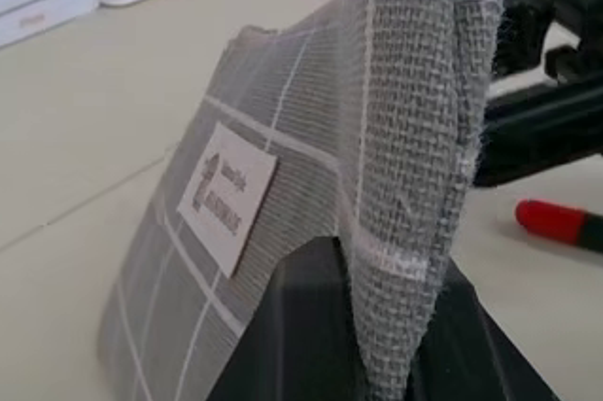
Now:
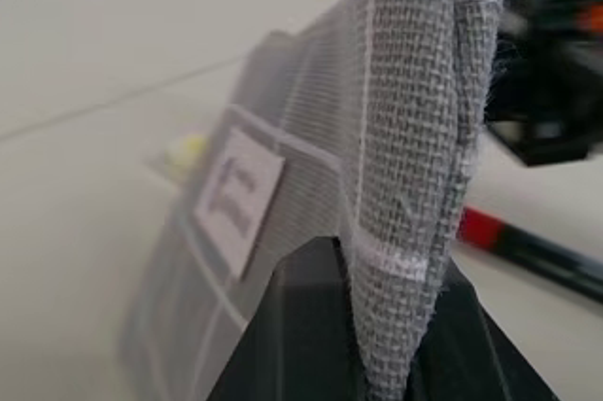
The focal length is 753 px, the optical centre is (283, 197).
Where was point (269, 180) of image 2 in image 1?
moved
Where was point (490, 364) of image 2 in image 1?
on the gripper
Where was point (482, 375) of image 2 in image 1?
on the gripper
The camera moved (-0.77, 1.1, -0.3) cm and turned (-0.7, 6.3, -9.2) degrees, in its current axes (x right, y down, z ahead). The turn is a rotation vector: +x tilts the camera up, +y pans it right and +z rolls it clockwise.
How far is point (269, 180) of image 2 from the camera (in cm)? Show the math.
Match in image 1: it moved, so can't triangulate
Estimated depth ≈ 15.5 cm
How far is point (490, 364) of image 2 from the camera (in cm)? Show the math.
Match in image 1: it moves with the camera, so can't triangulate
Estimated depth ≈ 6.4 cm
